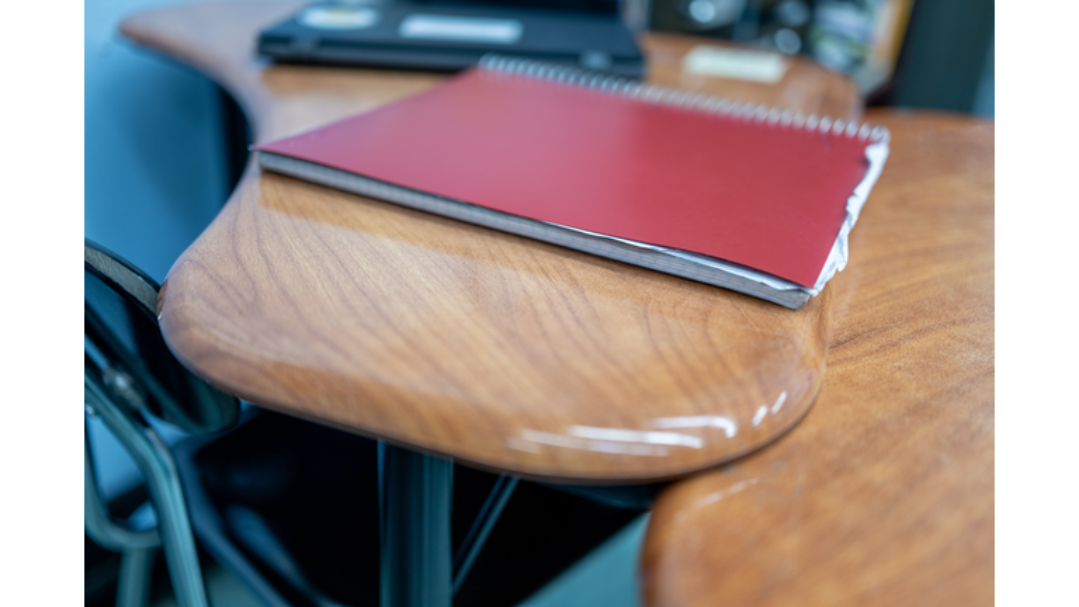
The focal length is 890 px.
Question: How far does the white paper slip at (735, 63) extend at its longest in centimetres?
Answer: 8.3

